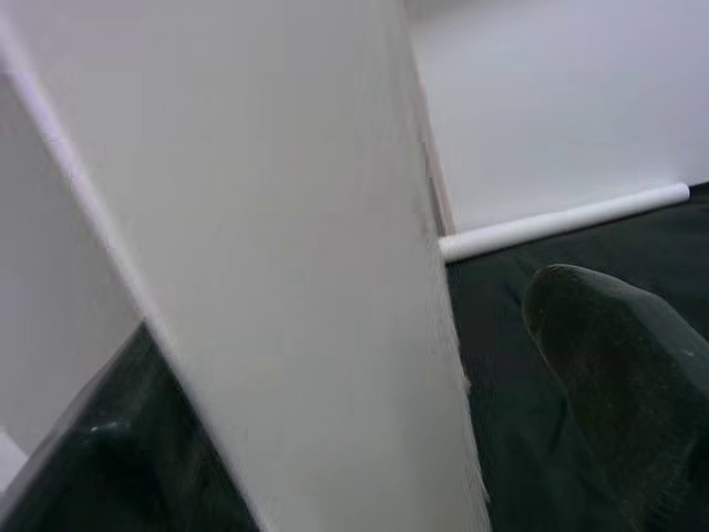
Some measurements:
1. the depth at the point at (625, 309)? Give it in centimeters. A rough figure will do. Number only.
7
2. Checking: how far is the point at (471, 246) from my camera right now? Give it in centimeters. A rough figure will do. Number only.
58
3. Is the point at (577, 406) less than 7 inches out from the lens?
Yes.
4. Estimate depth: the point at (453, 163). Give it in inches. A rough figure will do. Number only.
23
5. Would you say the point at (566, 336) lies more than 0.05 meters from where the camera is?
Yes.
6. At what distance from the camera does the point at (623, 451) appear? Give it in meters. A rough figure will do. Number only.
0.07
